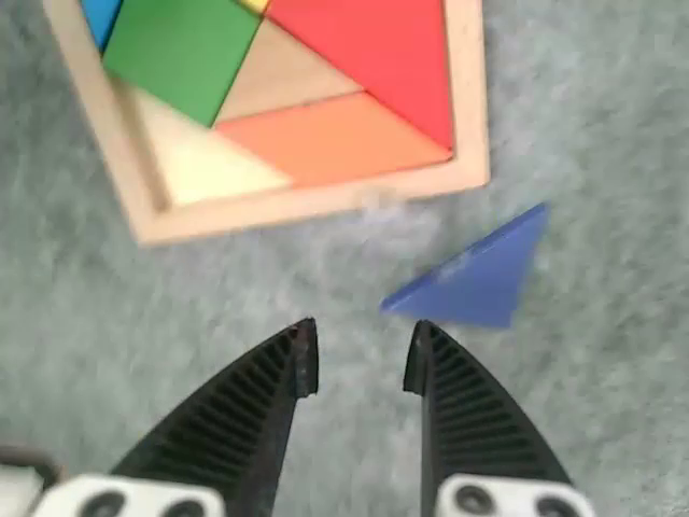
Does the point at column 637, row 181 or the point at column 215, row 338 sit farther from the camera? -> point at column 215, row 338
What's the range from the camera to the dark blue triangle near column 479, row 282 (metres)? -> 0.179
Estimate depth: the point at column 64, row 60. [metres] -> 0.153
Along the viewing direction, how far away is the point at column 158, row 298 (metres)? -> 0.190
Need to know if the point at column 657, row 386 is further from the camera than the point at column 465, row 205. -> Yes
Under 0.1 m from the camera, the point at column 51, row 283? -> No
